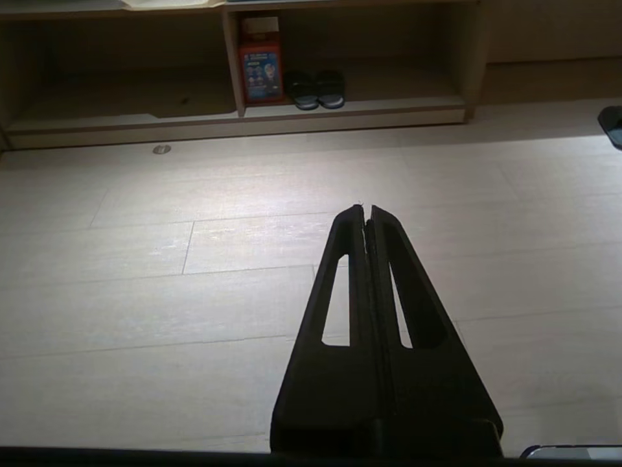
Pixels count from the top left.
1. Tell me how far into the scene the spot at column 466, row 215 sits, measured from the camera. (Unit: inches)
about 45.3 inches
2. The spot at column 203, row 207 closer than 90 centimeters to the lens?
no
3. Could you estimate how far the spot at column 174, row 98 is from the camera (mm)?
about 1584 millimeters
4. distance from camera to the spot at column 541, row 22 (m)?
about 1.800 meters
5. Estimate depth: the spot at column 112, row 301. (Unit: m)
about 0.989 meters
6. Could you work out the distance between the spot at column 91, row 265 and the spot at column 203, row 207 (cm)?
about 32.5 centimeters
